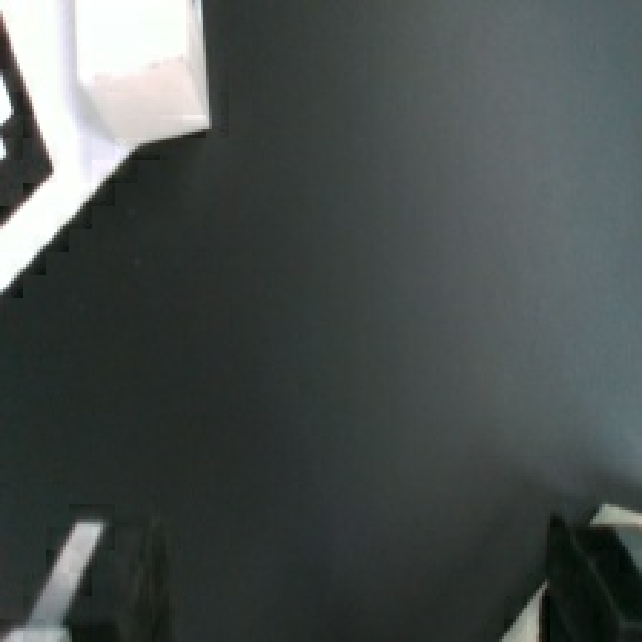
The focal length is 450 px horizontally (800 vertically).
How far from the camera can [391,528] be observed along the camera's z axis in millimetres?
149

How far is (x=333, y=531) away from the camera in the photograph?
0.488 feet

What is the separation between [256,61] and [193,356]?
62 mm

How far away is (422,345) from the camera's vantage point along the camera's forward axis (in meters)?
0.154

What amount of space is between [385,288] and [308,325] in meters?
0.028

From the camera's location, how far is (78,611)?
67 mm

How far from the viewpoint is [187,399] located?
0.151m

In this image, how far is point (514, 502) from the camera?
0.151 metres

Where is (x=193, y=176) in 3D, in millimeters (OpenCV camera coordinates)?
(-46, -27, 157)

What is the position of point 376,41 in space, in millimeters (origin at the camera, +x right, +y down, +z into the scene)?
(18, -55, 161)

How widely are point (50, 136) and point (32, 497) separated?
68 millimetres

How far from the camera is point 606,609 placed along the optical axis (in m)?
0.072

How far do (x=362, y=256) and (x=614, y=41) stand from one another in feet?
0.335

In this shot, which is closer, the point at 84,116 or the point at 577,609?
the point at 577,609

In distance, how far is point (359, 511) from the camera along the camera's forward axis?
0.150 meters

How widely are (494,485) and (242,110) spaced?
0.368 feet

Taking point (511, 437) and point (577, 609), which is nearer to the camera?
point (577, 609)

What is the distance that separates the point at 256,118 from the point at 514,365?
0.330 feet

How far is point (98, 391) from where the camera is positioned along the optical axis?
0.150m

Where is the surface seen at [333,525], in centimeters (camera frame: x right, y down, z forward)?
(0.3, 3.9, 14.9)
